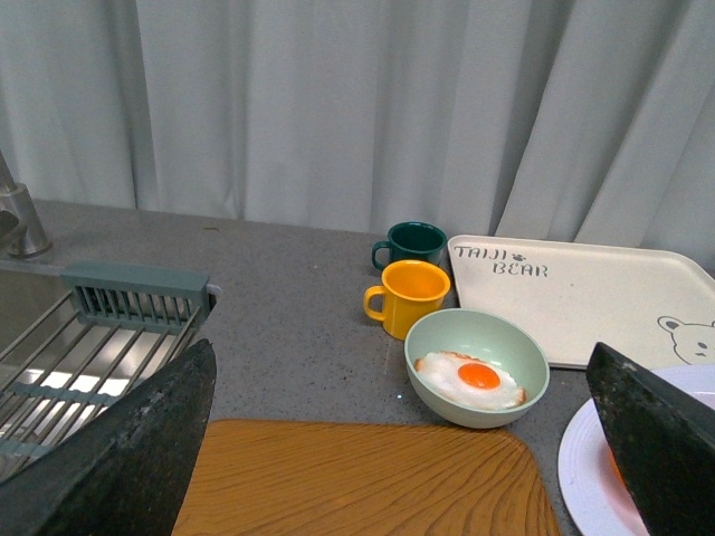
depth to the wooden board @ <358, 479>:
355 millimetres
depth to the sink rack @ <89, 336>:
587 millimetres
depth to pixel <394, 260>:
569 millimetres
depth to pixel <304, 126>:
639 millimetres
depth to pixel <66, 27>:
592 millimetres
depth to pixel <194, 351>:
91 millimetres
